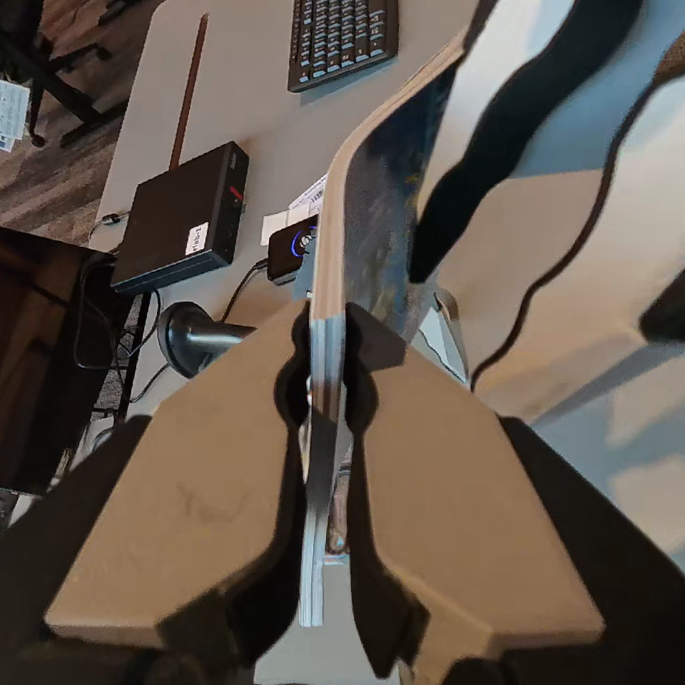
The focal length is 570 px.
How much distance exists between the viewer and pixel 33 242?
0.815 m

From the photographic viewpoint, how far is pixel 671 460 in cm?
38.4

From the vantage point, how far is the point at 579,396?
0.120 metres

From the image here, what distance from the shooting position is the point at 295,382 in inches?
4.21

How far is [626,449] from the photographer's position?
40.0 centimetres

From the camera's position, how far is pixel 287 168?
0.740 metres

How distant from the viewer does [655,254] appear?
9.5cm

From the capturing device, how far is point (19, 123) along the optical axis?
9.095 ft

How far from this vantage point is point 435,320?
0.464 m
